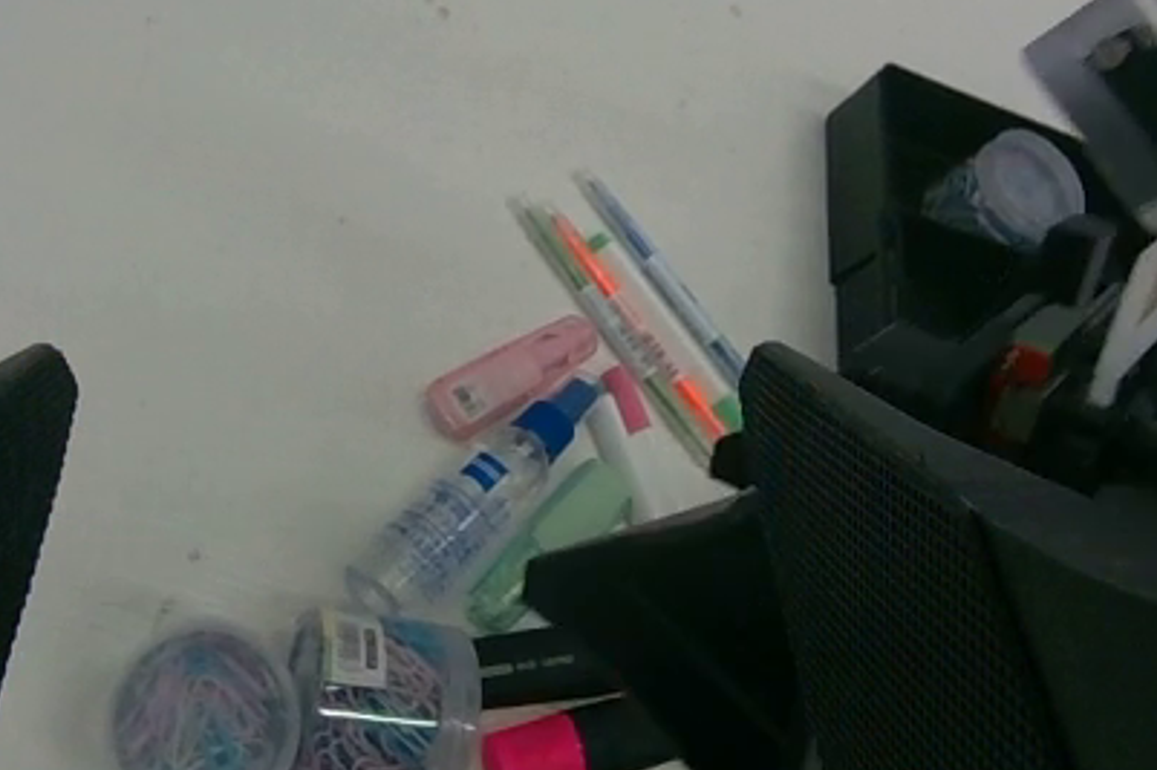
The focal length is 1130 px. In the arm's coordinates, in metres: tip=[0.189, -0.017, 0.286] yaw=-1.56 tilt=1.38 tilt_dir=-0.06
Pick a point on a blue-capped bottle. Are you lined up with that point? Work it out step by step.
Blue-capped bottle: pixel (471, 509)
Spot straight below the gripper: (173, 695)
Error right in the image ≈ 0.103 m
Error up in the image ≈ 0.072 m
Image right, in the arm's axes = (cos(yaw), sin(yaw)) = (cos(-1.56), sin(-1.56)) = (0.011, -1.000)
Image up, in the arm's axes = (-sin(yaw), cos(yaw)) = (1.000, 0.011)
Move = error right × image right + error up × image up = 0.103 × (0.011, -1.000) + 0.072 × (1.000, 0.011) = (0.073, -0.102) m
Target = tip + move = (0.189, -0.017) + (0.073, -0.102) = (0.262, -0.119) m
Length of the move = √(0.073² + (-0.102)²) = 0.125 m
Lined up (within 0.02 m)? 0.125 ≥ 0.02, so no
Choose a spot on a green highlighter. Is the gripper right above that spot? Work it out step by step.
Green highlighter: pixel (592, 503)
Spot straight below the gripper: (173, 695)
Error right in the image ≈ 0.161 m
Error up in the image ≈ 0.085 m
Image right, in the arm's axes = (cos(yaw), sin(yaw)) = (cos(-1.56), sin(-1.56)) = (0.011, -1.000)
Image up, in the arm's axes = (-sin(yaw), cos(yaw)) = (1.000, 0.011)
Move = error right × image right + error up × image up = 0.161 × (0.011, -1.000) + 0.085 × (1.000, 0.011) = (0.087, -0.160) m
Target = tip + move = (0.189, -0.017) + (0.087, -0.160) = (0.276, -0.177) m
Length of the move = √(0.087² + (-0.160)²) = 0.182 m
Lined up (within 0.02 m)? 0.182 ≥ 0.02, so no
